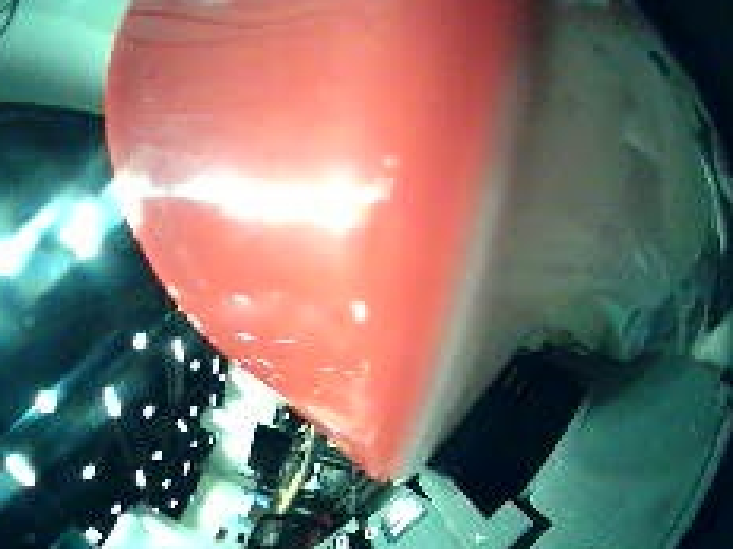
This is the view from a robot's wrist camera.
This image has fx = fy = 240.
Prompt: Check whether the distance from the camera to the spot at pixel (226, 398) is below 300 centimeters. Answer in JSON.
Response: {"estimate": false}

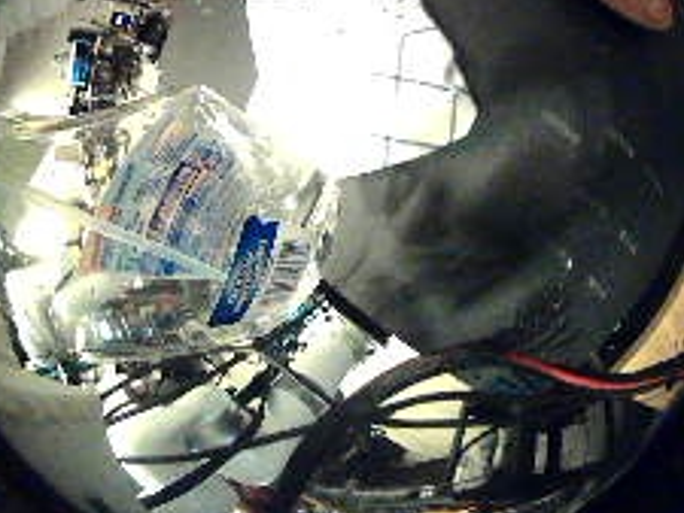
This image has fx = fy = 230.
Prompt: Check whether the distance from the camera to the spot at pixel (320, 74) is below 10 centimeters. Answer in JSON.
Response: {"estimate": false}

